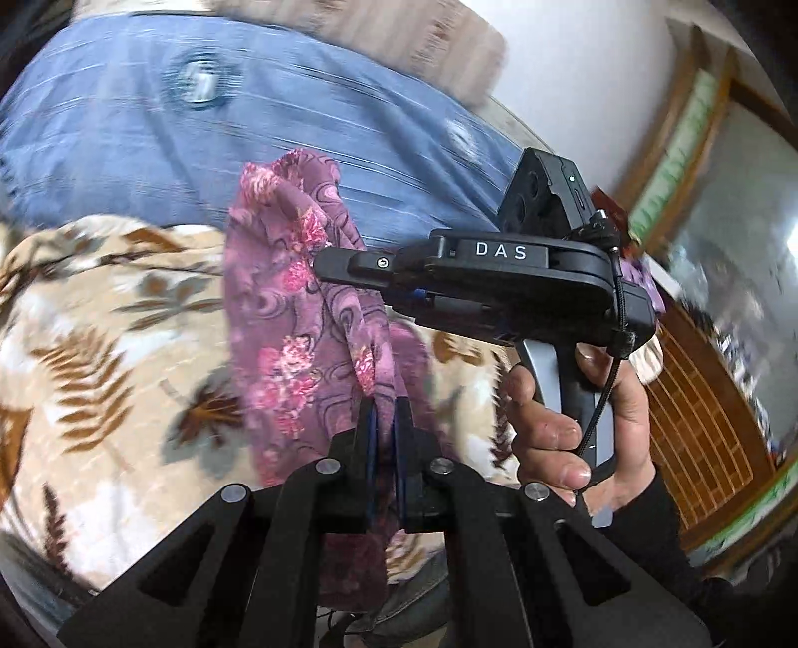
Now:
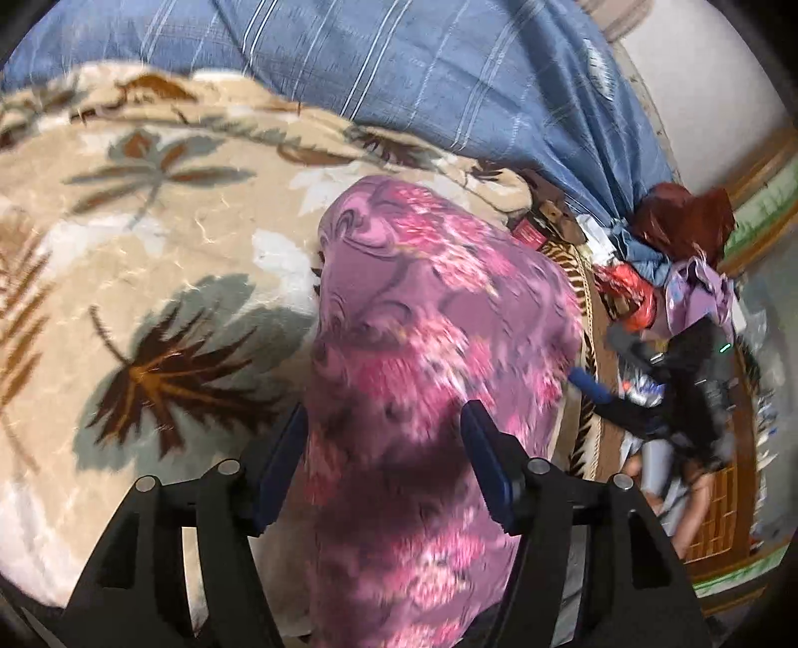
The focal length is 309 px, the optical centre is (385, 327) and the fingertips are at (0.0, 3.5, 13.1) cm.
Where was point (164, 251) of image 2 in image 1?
[199, 349]
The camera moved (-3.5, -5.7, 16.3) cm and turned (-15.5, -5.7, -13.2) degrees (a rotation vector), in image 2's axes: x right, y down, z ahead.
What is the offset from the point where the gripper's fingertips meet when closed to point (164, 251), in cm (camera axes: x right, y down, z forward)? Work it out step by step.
In image 1: (199, 349)
Lens distortion: noticeable, but triangulation still works here
Without the rotation = (199, 349) rotated by (15.5, 5.7, 13.2) degrees = (242, 227)
Shift in x = 242 - 164 = 78 px
Pixels from centre = 242 - 385 = -143 px
Depth = (focal length · move right - pixels from centre · move ahead) / shift = (309 · (-3.5) - (-143) · 16.3) / 78 = (-1081.5 - (-2330.9)) / 78 = 1249.4 / 78 = 16.0 cm
Right of the camera ≈ -14.5 cm
Down from the camera ≈ -5.0 cm
Offset = (right, down, depth) - fingertips = (-14.5, -5.0, 16.0) - (0.0, 3.5, 13.1) = (-14.5, -8.5, 2.9) cm
Would the fingertips close on that exact spot? no
